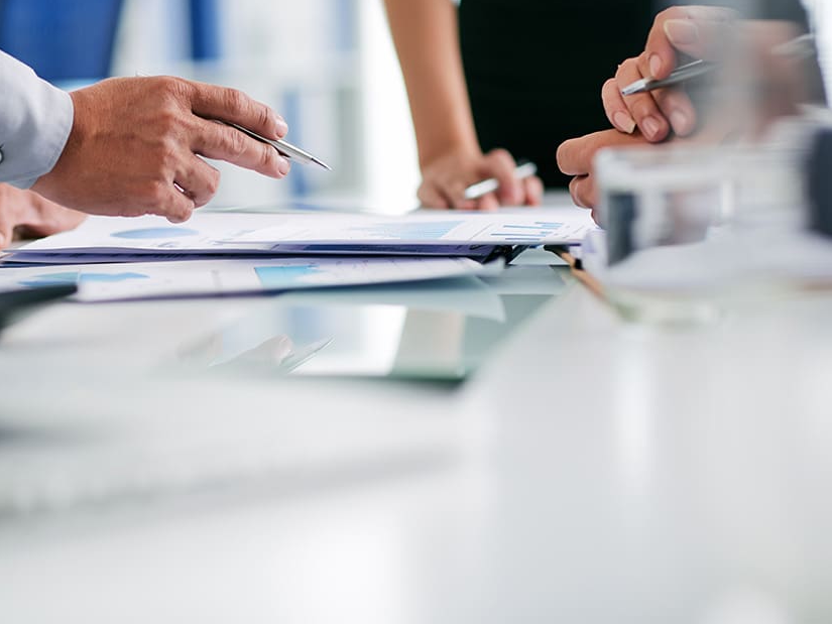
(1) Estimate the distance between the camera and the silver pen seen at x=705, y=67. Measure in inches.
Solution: 36.4 inches
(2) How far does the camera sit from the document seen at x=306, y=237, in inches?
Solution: 40.4 inches
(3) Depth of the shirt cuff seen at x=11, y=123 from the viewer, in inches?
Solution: 40.6 inches
